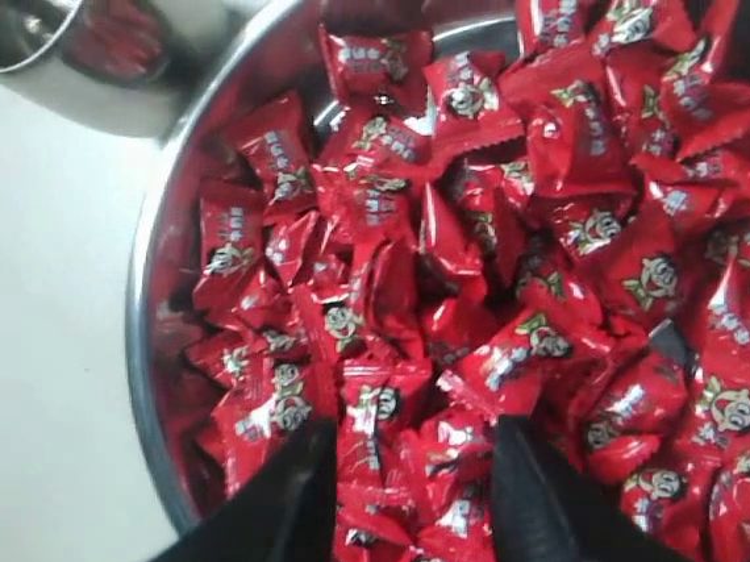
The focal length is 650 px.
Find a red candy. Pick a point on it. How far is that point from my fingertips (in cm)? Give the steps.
Where the fingertips would meet: pixel (416, 460), depth ≈ 12.0 cm
Red candy: pixel (370, 69), depth ≈ 21.7 cm
Ahead = object depth − fingertip depth = 21.7 − 12.0 = 9.7 cm
Right of the fingertips ≈ -1.6 cm
Down from the fingertips ≈ -10.5 cm
Total distance = √(ahead² + right² + down²) = √(9.7² + (-1.6)² + (-10.5)²) = 14.4 cm
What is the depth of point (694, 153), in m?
0.182
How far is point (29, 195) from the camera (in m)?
0.302
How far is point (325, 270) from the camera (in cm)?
22.0
